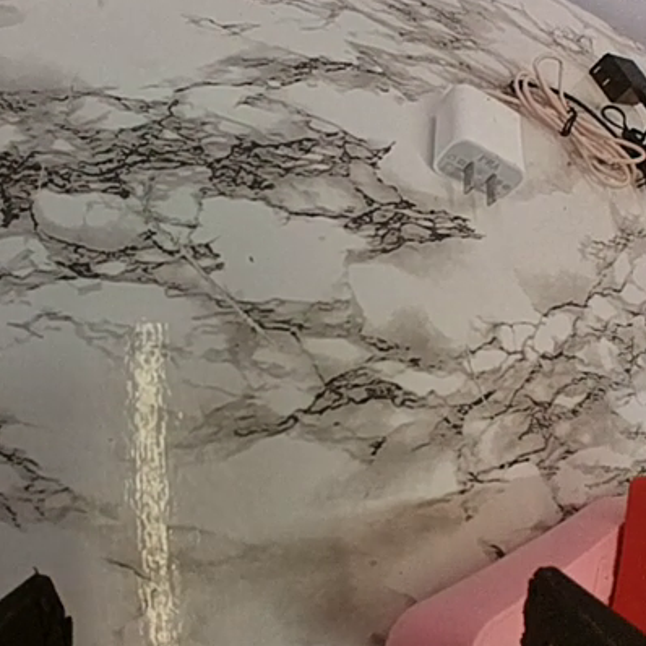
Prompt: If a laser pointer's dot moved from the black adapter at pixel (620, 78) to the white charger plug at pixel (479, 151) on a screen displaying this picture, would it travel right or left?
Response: left

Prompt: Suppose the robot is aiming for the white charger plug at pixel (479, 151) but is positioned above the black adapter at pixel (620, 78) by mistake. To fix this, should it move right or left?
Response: left

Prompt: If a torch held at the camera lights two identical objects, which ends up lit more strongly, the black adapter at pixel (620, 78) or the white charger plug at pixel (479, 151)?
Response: the white charger plug

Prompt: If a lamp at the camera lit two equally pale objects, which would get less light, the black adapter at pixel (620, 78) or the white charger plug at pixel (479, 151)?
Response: the black adapter

